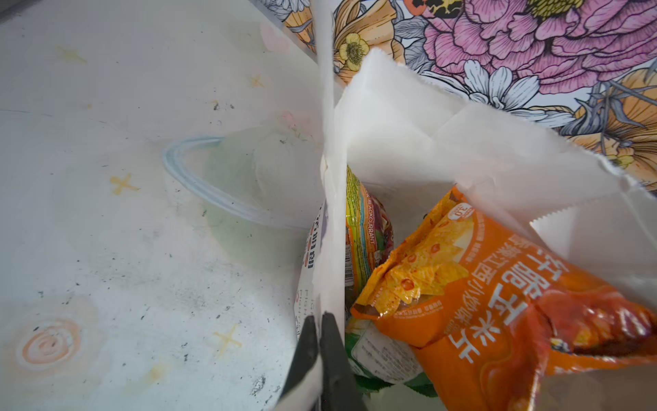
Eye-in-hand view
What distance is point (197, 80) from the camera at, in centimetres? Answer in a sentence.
Seen from the camera, point (197, 80) lies at a depth of 30.4 centimetres.
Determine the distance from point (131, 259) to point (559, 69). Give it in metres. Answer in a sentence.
In the real scene, point (131, 259) and point (559, 69) are separated by 0.624 metres, point to point.
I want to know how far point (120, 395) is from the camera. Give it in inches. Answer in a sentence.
Point (120, 395) lies at roughly 7.8 inches from the camera.
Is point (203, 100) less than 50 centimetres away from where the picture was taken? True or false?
True.
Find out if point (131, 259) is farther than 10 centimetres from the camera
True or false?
True.
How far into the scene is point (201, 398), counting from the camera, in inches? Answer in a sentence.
Point (201, 398) appears at a camera distance of 9.0 inches.
